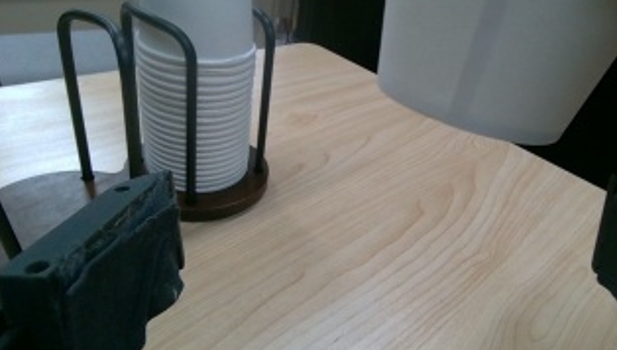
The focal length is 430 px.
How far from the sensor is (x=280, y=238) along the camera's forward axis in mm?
303

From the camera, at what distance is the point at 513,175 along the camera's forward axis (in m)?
0.42

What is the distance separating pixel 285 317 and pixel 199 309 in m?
0.05

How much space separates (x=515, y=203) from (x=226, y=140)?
10.51 inches

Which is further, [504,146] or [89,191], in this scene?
[504,146]

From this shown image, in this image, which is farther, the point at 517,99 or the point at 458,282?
the point at 458,282

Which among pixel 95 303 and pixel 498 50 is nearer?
pixel 95 303

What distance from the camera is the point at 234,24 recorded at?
262 mm

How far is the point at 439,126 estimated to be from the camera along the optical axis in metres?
0.49

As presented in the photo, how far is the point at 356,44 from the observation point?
5.512 feet

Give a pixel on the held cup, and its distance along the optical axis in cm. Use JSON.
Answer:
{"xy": [505, 34], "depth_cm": 8.5}

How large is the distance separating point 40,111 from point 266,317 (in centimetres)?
29.6

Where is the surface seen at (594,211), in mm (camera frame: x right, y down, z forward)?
(277, 35, 389)

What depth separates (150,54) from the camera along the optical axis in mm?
265

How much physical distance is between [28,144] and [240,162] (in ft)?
0.57

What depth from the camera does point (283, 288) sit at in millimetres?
267

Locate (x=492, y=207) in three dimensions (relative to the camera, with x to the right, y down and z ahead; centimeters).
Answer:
(16.6, 2.9, 37.1)

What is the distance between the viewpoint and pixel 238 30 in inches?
10.51
